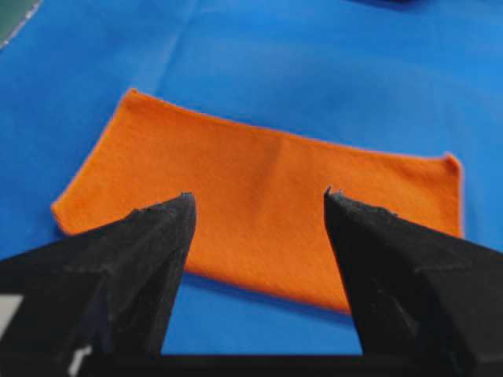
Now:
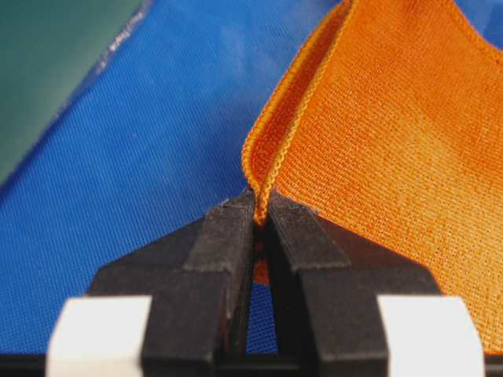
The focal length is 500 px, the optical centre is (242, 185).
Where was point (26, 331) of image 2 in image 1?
out of view
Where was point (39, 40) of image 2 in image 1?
out of view
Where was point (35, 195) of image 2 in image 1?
out of view
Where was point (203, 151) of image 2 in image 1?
out of view
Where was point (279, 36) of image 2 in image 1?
[33, 117]
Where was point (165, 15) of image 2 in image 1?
out of view
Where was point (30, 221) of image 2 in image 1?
out of view
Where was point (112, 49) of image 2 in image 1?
out of view
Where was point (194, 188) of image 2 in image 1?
out of view
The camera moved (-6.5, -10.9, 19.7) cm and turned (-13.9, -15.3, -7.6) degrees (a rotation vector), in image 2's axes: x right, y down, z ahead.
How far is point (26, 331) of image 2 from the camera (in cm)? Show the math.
Match in image 1: out of view, so can't triangulate
Depth ≈ 18.8 cm
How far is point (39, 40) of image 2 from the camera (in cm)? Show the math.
Match in image 1: out of view, so can't triangulate
Depth ≈ 24.7 cm
